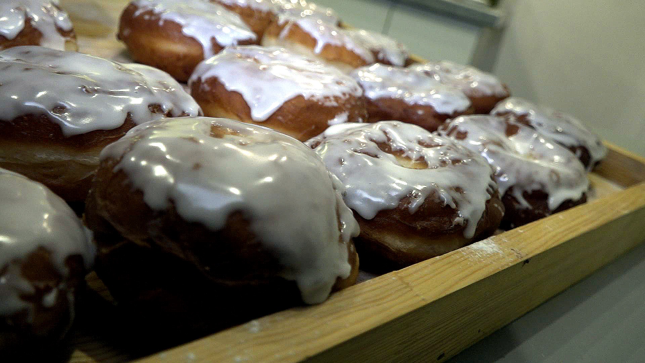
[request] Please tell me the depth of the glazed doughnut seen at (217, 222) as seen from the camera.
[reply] The glazed doughnut seen at (217, 222) has a depth from the camera of 8.6 inches.
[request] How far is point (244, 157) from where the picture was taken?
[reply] The estimated depth of point (244, 157) from the camera is 9.2 inches.
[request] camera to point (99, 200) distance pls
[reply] Point (99, 200) appears at a camera distance of 9.1 inches.
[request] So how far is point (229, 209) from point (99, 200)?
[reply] A straight line from point (229, 209) to point (99, 200) would be 2.0 inches long.
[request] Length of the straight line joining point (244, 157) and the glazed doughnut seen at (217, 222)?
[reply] In the real scene, point (244, 157) and the glazed doughnut seen at (217, 222) are separated by 1.1 inches, point to point.
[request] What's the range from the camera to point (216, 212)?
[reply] The image puts point (216, 212) at a depth of 8.6 inches.
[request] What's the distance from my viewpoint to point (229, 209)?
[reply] Relative to the camera, point (229, 209) sits at a depth of 8.6 inches.
